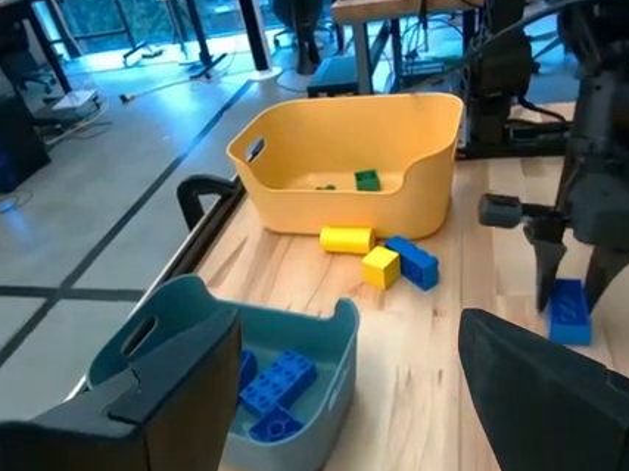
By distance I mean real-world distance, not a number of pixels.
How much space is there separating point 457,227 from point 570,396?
1.750ft

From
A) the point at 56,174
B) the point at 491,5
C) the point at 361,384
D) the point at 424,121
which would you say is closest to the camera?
the point at 361,384

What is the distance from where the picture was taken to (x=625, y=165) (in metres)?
0.368

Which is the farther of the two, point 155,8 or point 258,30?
point 155,8

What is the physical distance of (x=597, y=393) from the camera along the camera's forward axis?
65mm

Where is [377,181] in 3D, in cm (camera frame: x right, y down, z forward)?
(8.7, -7.4, 66.3)

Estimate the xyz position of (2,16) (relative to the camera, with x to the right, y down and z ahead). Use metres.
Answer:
(-2.385, -1.670, 3.629)

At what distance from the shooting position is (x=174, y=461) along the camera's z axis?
67mm

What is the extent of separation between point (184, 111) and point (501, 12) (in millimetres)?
3644

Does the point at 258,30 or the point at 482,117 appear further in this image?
the point at 258,30

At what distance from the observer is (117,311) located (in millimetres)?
1944

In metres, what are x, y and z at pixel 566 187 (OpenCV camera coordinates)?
(0.209, -0.040, 0.396)

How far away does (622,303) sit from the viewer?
440 mm

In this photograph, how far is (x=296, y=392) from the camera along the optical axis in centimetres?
40.7

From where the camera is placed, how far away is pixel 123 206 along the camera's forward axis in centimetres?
272.3

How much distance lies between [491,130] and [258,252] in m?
0.377

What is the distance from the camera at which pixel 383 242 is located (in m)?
0.577

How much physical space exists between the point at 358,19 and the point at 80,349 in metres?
1.667

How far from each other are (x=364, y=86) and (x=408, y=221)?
181.7 centimetres

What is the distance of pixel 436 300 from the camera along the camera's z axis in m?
0.486

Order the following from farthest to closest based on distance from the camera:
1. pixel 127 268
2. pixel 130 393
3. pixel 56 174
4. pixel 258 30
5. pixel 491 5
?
1. pixel 258 30
2. pixel 56 174
3. pixel 127 268
4. pixel 491 5
5. pixel 130 393

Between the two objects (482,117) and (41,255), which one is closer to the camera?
(482,117)

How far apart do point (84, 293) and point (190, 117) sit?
2.082 meters
